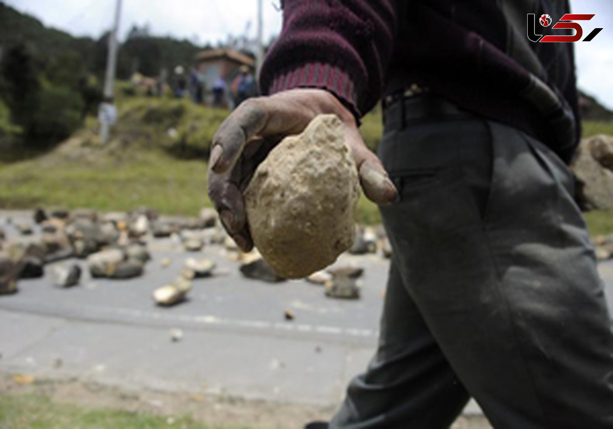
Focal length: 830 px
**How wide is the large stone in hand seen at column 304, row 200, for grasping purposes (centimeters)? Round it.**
around 10 cm

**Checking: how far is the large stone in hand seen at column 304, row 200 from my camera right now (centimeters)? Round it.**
around 74 cm

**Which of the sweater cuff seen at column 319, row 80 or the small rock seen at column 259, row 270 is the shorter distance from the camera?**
the sweater cuff

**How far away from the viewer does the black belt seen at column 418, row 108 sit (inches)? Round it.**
around 37 in

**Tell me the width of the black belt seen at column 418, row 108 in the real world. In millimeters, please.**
around 41 mm

